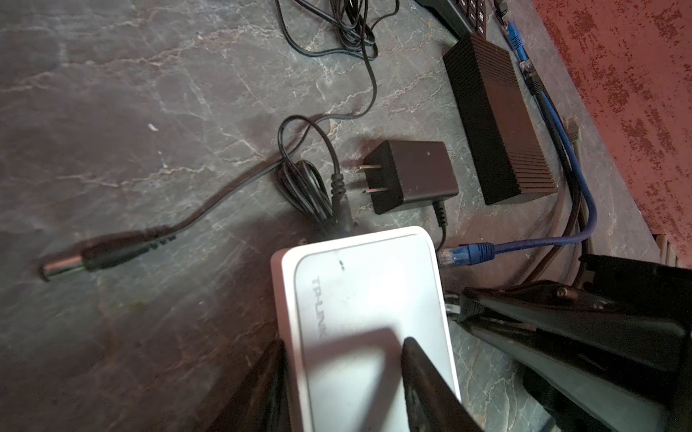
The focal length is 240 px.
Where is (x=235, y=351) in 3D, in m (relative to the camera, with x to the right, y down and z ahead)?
(-0.043, 0.051, 0.097)

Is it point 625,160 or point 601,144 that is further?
point 625,160

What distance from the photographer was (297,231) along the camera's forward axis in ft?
0.40

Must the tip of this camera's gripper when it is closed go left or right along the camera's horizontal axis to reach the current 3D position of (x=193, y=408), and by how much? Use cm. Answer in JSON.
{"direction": "left", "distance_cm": 5.3}

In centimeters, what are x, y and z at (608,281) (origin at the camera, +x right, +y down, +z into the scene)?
(15.9, 3.8, 14.6)

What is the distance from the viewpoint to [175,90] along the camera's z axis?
4.41 inches

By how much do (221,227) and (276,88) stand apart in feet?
0.26

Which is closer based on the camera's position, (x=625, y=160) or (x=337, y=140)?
(x=337, y=140)

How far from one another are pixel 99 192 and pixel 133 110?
3.5 cm

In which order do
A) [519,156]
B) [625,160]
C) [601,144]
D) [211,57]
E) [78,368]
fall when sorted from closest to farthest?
1. [78,368]
2. [211,57]
3. [519,156]
4. [601,144]
5. [625,160]

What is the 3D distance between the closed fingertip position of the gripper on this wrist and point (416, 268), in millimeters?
45

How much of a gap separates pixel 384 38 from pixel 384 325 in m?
0.20

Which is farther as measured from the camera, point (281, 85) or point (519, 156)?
point (519, 156)

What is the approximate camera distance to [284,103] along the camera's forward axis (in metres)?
0.14

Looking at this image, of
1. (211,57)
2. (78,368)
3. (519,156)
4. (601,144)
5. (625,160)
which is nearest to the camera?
(78,368)

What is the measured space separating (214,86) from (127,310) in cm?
9.9

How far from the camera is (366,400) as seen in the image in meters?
0.09

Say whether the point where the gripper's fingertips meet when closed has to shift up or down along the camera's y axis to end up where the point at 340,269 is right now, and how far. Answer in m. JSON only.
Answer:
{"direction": "up", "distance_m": 0.032}

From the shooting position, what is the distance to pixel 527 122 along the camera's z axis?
0.22 meters

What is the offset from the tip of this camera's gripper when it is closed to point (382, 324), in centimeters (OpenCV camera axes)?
(1.6, -1.1, 0.0)

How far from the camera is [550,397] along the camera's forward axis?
0.495ft

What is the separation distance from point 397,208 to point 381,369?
0.257 ft

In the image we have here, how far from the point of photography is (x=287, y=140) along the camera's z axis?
0.435ft

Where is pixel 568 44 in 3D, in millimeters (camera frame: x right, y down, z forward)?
(424, -299, 459)

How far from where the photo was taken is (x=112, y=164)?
94 mm

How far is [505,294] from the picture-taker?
141 millimetres

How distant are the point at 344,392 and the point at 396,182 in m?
0.09
